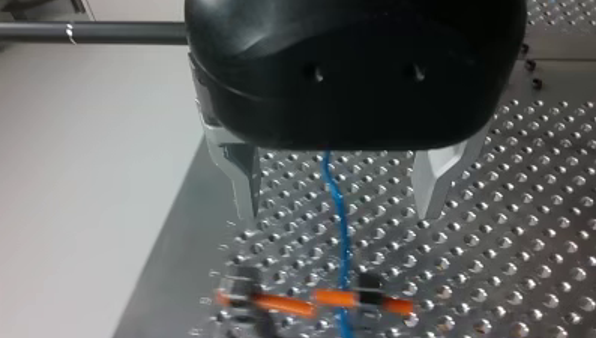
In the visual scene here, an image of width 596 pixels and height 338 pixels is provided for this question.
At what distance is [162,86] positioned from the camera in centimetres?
168.5

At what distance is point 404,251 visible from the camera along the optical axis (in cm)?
29.6

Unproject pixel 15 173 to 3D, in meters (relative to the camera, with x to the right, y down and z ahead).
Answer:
(-0.877, 0.014, 1.433)

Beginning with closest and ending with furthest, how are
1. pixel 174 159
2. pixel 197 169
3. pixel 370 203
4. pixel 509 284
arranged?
pixel 509 284, pixel 370 203, pixel 197 169, pixel 174 159

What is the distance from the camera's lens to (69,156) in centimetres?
146.6

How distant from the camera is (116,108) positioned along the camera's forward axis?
161.4 centimetres

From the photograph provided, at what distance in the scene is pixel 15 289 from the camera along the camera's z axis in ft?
3.69

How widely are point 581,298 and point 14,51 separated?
2.24 meters

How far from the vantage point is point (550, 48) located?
1.466ft

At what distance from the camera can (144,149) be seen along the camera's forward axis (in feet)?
4.81

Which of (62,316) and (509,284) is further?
(62,316)

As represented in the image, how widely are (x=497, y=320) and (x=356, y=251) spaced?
0.299 feet

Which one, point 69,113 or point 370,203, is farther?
point 69,113

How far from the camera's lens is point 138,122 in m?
1.55

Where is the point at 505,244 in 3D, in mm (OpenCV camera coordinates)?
(135, 49, 297)

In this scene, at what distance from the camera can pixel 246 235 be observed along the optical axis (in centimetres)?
31.9

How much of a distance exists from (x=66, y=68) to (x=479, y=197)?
186.4 cm

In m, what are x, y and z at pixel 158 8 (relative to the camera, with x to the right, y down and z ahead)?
(-0.542, -0.624, 1.800)

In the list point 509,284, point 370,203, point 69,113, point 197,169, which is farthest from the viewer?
point 69,113

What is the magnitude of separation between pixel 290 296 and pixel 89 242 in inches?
43.17

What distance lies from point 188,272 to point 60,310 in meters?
0.94

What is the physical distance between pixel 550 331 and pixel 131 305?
0.25m

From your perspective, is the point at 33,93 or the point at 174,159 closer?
the point at 174,159
